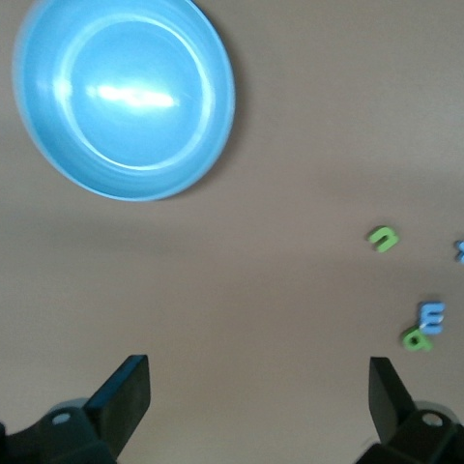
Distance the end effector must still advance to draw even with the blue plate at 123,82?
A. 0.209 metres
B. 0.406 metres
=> A
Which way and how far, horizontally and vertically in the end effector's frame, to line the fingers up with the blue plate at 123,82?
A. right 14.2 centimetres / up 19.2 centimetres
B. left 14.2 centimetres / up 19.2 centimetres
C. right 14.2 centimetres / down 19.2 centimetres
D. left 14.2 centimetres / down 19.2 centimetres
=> B
